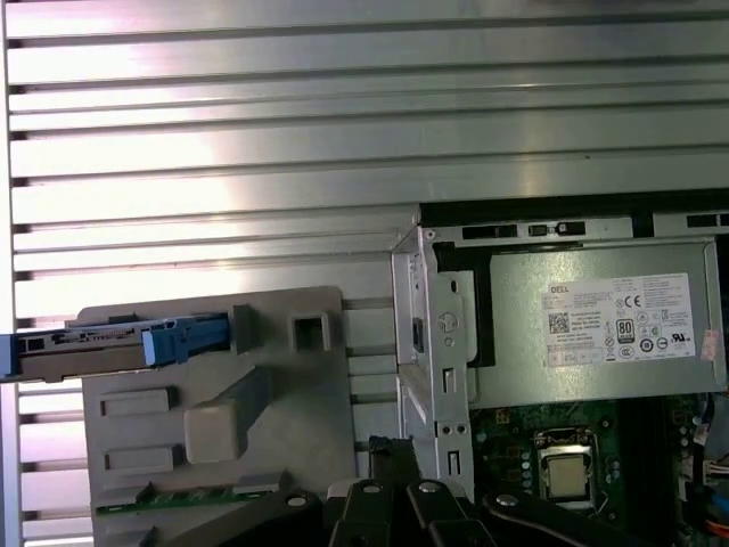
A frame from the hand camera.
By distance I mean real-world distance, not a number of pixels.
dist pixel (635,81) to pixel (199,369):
45.1cm
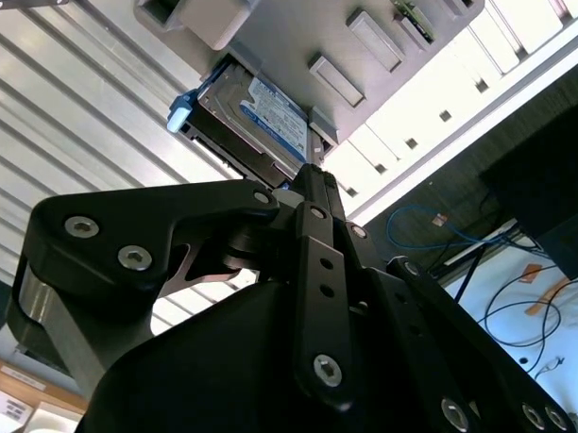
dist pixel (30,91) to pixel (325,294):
40.0cm
